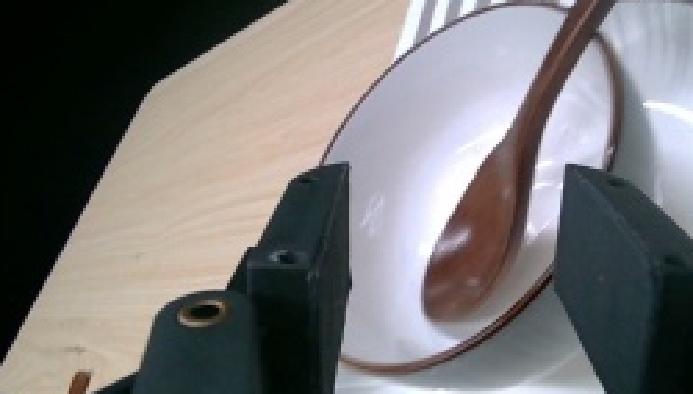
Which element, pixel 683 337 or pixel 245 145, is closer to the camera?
pixel 683 337

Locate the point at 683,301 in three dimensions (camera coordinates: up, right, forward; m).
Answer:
(-0.012, 0.039, 0.067)

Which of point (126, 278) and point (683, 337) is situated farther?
point (126, 278)

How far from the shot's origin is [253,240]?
38.9 cm

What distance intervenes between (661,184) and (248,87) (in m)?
0.398

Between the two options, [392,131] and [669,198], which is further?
[392,131]

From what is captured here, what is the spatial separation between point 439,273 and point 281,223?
0.343 feet

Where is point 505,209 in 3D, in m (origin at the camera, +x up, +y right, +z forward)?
(-0.003, 0.045, 0.169)

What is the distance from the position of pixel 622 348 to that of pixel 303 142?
0.336 meters

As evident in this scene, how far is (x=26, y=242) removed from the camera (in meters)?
1.213

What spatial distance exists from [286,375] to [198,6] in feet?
4.841

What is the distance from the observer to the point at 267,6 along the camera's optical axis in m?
1.540

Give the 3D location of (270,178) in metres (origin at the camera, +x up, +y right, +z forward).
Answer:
(0.013, -0.050, 0.412)

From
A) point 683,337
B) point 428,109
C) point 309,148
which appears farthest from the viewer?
point 309,148

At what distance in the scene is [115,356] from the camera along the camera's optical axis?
1.499 feet

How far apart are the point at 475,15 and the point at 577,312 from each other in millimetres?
122

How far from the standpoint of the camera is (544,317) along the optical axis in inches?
5.10

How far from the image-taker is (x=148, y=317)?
44.6cm

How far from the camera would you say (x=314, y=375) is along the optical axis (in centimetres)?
7.8

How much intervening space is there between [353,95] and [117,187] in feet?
1.234

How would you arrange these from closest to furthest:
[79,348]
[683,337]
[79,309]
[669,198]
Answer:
1. [683,337]
2. [669,198]
3. [79,348]
4. [79,309]

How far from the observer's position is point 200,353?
0.065 meters

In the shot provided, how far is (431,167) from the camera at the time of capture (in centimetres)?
21.6
